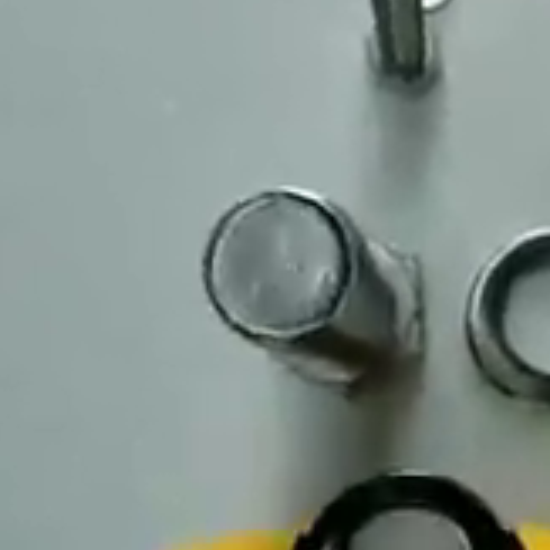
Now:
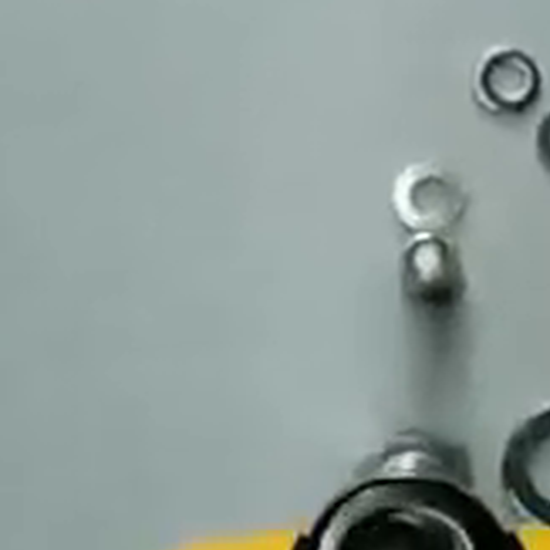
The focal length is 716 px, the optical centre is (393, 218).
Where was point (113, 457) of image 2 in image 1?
out of view
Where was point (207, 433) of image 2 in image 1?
[104, 227]
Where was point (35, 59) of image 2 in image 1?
out of view
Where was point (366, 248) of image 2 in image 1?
[332, 24]
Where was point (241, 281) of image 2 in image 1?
[181, 52]
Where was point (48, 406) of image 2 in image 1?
out of view
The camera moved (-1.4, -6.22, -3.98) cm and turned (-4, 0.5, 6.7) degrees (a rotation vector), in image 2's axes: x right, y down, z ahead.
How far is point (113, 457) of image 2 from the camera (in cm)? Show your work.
Same point in image 1: out of view, so can't triangulate
Estimated depth ≈ 19.4 cm
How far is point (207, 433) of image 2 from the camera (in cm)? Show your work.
Same point in image 1: (104, 227)
Lens distortion: too large to triangulate
Estimated depth ≈ 19.3 cm
